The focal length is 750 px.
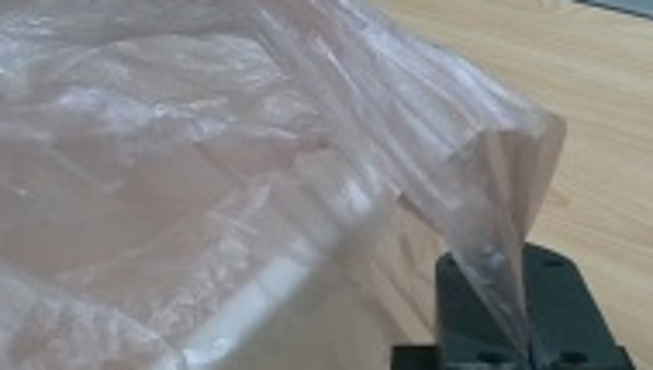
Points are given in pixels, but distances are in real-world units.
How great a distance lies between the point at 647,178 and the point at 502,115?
0.27m

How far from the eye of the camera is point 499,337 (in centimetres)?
8.3

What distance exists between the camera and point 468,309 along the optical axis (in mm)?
89

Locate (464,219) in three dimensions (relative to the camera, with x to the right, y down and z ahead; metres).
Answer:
(0.019, 0.005, 0.103)

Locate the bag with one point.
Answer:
(53, 153)

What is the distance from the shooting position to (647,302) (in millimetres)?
279

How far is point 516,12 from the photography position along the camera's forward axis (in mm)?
504

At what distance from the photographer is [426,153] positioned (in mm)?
111

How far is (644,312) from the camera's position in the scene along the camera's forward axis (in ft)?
0.90

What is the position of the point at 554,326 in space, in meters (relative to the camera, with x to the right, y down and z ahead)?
(0.026, 0.016, 0.082)

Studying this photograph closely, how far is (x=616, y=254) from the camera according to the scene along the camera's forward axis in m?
0.30

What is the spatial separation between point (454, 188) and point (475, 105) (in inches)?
0.57

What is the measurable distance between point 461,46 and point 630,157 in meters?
0.16

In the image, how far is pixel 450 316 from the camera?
88mm
